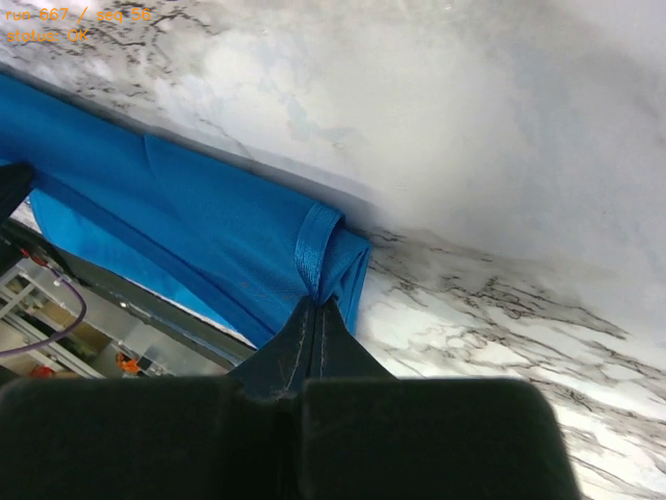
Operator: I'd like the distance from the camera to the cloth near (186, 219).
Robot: 16.2 centimetres
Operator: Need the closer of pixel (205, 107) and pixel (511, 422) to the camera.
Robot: Pixel (511, 422)
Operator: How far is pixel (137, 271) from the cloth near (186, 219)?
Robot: 11.2 centimetres
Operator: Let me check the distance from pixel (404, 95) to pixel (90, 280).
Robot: 51.3 centimetres
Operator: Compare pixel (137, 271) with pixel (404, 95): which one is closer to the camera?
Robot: Pixel (404, 95)
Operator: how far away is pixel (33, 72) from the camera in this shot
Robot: 16.7 centimetres
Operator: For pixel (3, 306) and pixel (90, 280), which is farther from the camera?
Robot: Pixel (3, 306)
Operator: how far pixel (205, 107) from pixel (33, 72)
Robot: 9.6 centimetres
